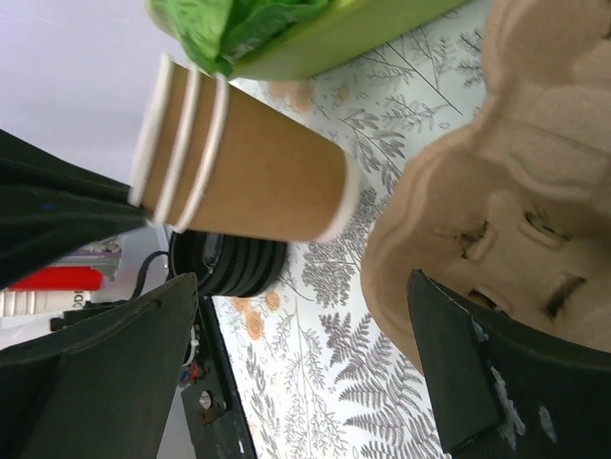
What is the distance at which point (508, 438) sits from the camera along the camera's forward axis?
7.6 centimetres

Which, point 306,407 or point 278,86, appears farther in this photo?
point 278,86

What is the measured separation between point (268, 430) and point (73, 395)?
12.53 inches

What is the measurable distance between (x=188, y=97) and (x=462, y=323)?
0.459ft

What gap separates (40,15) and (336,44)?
0.35 meters

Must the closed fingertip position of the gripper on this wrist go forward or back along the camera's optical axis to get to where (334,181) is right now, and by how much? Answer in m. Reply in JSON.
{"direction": "forward", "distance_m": 0.060}

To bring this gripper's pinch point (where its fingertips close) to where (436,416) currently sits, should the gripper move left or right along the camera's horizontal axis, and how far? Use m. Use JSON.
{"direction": "right", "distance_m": 0.043}

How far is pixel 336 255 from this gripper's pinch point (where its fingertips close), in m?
0.15

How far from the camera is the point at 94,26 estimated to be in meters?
0.42

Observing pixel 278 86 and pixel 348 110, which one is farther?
pixel 278 86

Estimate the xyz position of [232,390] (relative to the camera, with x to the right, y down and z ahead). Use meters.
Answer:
(-0.079, 0.168, 0.401)

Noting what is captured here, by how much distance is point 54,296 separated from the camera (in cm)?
82.4

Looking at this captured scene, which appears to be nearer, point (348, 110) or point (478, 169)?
point (478, 169)

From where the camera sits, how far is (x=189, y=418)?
468mm

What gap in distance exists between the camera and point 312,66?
28.8 centimetres

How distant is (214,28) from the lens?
0.570ft

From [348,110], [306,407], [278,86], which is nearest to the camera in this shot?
[348,110]

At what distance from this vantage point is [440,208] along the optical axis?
0.17 metres

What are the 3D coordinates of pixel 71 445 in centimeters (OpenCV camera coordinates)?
(-4.5, 4.1, 7.1)

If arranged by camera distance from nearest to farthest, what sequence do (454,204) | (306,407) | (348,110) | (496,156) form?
(496,156)
(454,204)
(348,110)
(306,407)

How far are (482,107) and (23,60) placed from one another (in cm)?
50.0

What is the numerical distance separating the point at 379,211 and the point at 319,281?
0.08 metres

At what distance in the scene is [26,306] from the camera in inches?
30.76

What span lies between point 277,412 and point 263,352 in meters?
0.06

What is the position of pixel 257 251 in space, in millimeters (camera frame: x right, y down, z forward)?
(-40, 15, 307)

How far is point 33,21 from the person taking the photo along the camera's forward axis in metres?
0.40

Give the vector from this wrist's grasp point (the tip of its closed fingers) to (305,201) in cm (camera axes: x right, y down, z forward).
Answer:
(0.1, -3.6, 5.2)
